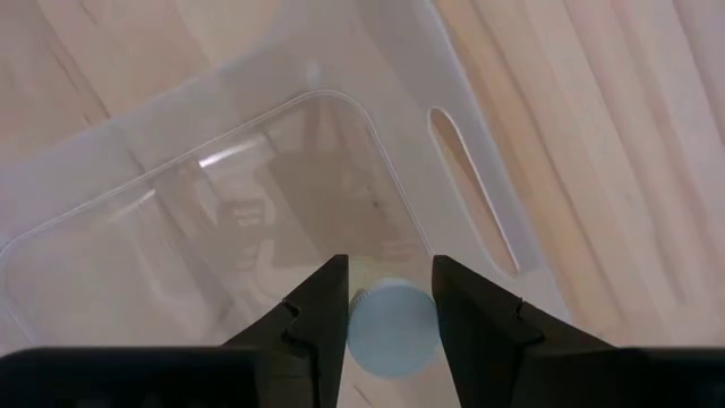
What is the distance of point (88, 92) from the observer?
150 mm

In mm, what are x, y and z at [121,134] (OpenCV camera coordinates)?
(-101, -30, 152)

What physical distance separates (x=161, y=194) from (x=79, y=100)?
0.049 metres

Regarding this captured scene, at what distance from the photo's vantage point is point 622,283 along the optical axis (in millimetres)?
185

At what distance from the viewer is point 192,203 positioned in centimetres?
15.8

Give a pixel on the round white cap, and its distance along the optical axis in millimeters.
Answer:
[391, 330], 97 millimeters

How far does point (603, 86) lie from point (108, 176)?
8.96 inches

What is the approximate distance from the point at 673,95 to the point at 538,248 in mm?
101

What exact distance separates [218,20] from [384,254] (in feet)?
0.404

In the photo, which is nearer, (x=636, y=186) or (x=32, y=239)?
(x=32, y=239)

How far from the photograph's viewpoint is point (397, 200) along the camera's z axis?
0.551 ft

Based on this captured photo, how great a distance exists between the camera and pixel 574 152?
0.176 m

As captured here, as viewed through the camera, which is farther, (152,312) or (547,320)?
(152,312)

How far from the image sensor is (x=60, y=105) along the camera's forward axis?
14.9cm

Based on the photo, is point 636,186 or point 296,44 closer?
point 296,44

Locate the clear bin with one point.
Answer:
(228, 193)

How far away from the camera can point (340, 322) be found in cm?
8.6

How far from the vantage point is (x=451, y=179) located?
0.170 metres

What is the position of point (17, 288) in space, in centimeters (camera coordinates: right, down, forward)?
(-14.5, 3.5, 15.3)
